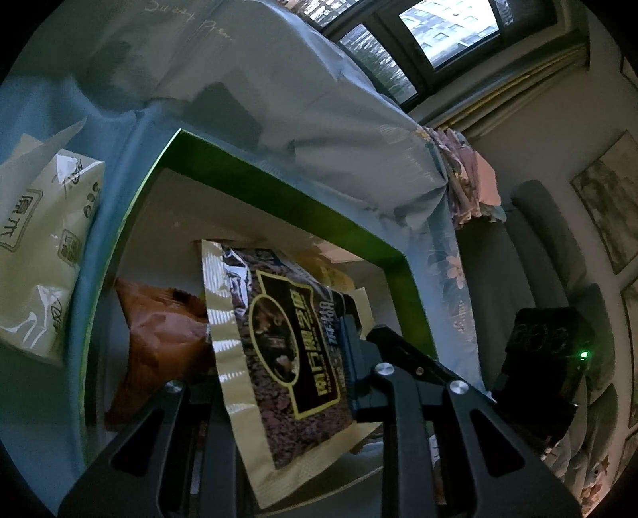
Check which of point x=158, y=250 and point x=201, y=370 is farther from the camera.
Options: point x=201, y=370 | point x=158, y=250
point x=158, y=250
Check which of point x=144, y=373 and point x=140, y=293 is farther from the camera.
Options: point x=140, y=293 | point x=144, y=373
point x=140, y=293
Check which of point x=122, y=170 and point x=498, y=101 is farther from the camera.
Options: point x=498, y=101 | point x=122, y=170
point x=498, y=101
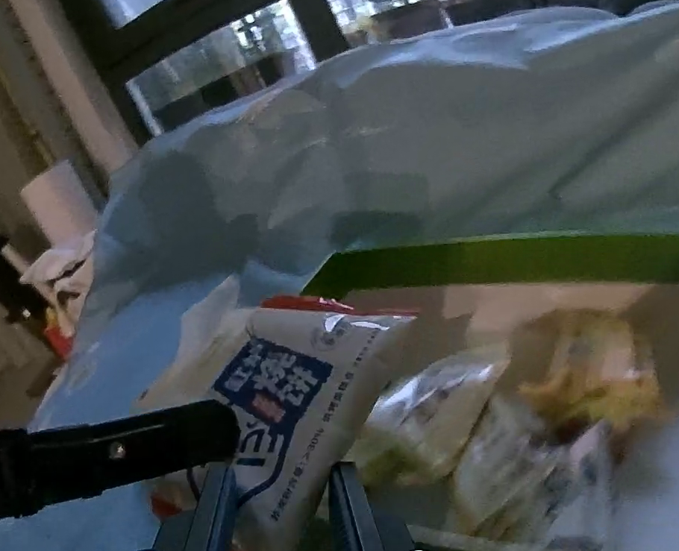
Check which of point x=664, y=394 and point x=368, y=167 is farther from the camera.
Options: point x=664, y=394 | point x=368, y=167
point x=368, y=167
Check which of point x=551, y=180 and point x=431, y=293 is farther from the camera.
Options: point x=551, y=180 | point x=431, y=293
point x=551, y=180
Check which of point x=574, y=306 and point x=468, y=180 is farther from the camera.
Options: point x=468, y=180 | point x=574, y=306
point x=468, y=180
